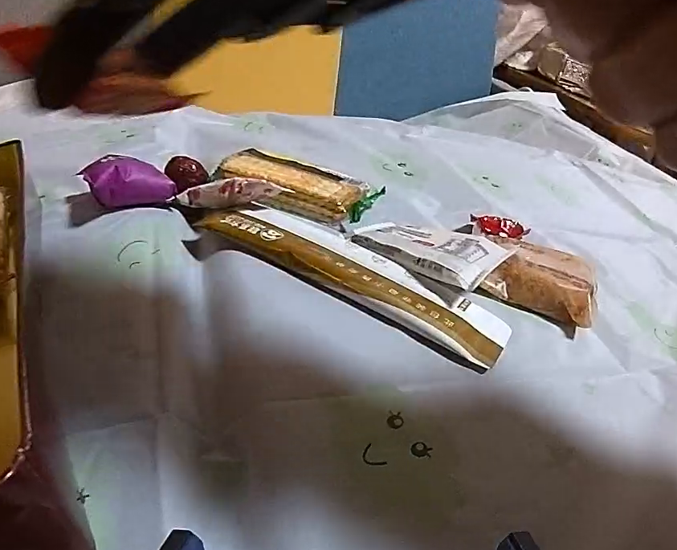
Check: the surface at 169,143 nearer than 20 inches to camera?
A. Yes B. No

A. Yes

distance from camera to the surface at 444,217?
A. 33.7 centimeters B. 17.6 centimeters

A. 33.7 centimeters

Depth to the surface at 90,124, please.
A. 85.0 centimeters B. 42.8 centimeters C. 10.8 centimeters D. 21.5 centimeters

B. 42.8 centimeters

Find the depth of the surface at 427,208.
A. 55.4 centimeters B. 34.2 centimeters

B. 34.2 centimeters

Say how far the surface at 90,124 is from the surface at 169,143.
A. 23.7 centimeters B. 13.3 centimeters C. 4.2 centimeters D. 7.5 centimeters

B. 13.3 centimeters

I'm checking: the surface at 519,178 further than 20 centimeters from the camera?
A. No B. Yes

B. Yes

